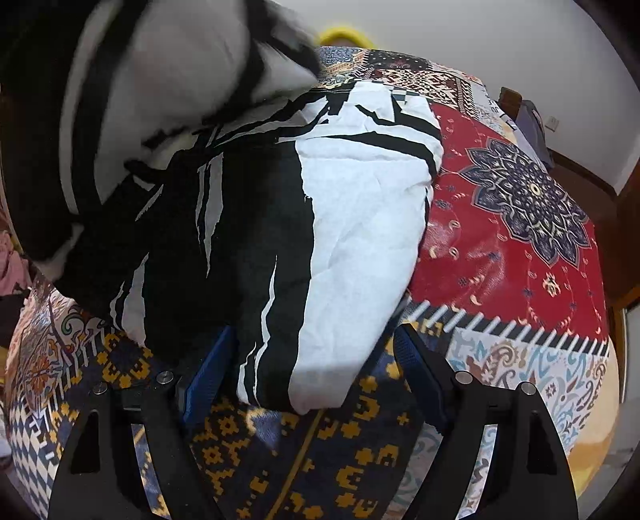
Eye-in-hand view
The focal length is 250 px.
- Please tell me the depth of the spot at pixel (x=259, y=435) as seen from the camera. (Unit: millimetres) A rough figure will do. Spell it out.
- ninety-one millimetres
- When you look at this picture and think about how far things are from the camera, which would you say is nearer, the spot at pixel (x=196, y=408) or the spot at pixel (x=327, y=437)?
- the spot at pixel (x=196, y=408)
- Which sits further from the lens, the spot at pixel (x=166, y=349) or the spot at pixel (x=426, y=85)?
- the spot at pixel (x=426, y=85)
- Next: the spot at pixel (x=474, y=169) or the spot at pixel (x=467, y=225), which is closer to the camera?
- the spot at pixel (x=467, y=225)
